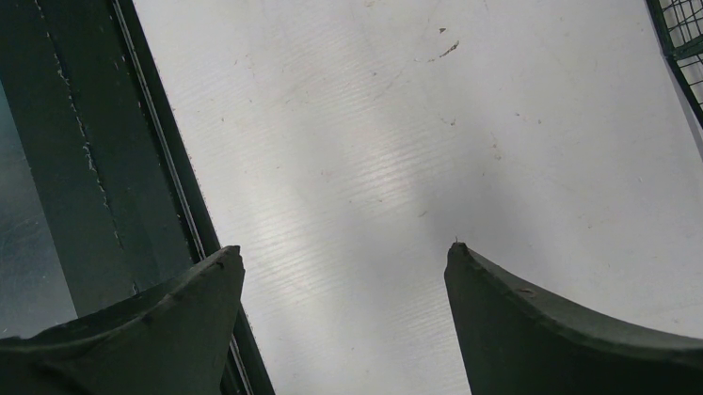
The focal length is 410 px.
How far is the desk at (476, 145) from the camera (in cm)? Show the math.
Actual size ≈ 36.6 cm
Endpoints: (216, 230), (674, 81)
Size in the image = √((674 − 216)² + (230 − 81)²) = 482 px
Distance = focal length × actual size ÷ size in the image = 410 × 36.6 ÷ 482 = 31.1 cm
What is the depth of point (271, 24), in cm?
33.5
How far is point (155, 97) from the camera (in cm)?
35.5
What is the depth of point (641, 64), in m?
0.29
